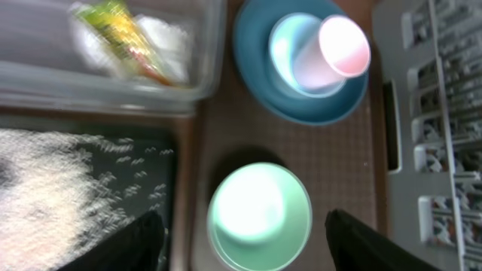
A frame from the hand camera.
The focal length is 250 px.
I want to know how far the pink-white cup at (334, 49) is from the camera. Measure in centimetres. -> 31.5 centimetres
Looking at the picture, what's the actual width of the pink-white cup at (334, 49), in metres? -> 0.093 metres
